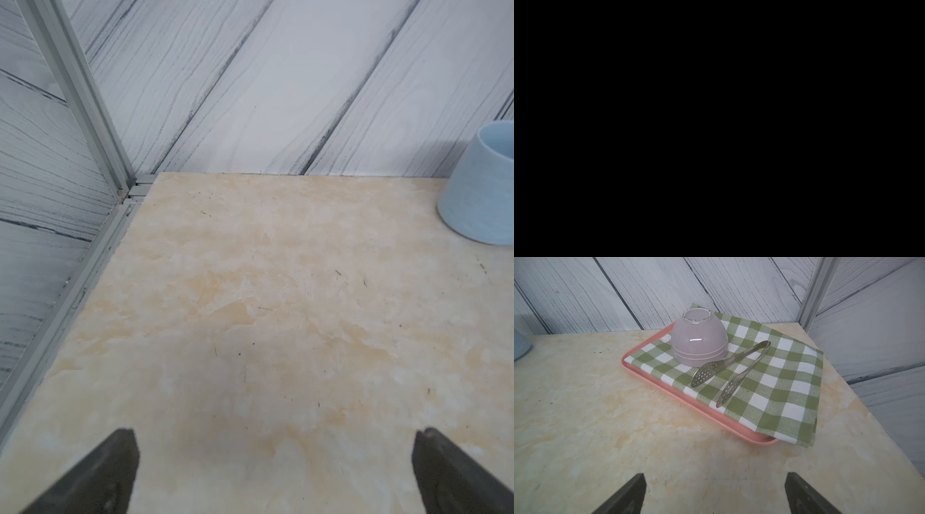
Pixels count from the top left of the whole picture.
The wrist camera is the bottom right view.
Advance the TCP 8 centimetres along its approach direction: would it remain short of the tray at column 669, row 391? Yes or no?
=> yes
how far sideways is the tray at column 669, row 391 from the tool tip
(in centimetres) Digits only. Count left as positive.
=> 8
